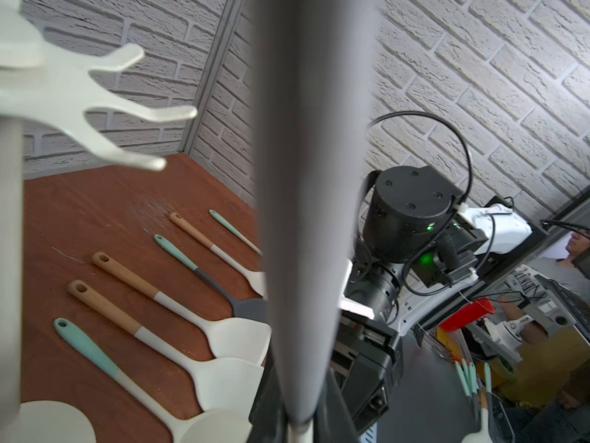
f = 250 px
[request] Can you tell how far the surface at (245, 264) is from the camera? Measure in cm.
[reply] 63.3 centimetres
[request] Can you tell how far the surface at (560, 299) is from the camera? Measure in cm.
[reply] 57.8 centimetres
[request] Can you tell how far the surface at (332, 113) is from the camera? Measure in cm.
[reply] 4.1 centimetres
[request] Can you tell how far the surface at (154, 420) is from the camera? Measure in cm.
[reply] 33.7 centimetres
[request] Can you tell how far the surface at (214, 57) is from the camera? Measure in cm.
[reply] 74.7 centimetres
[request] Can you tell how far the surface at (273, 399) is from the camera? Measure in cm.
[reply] 6.9 centimetres
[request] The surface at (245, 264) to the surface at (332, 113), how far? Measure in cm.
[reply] 61.8 centimetres
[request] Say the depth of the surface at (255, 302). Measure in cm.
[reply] 56.0 centimetres
